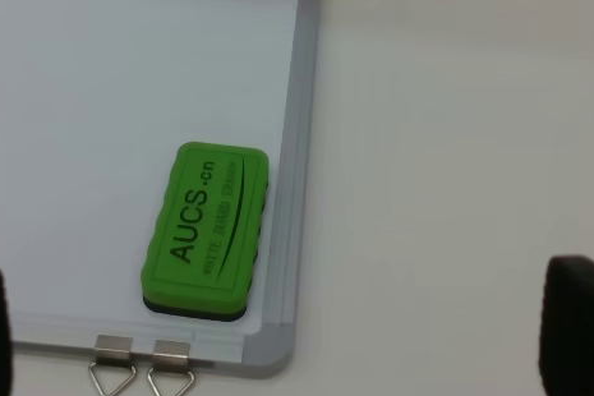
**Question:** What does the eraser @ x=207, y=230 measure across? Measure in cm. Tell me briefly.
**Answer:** I'd say 5.8 cm.

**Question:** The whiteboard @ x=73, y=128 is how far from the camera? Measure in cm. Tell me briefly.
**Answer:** 51.9 cm, roughly.

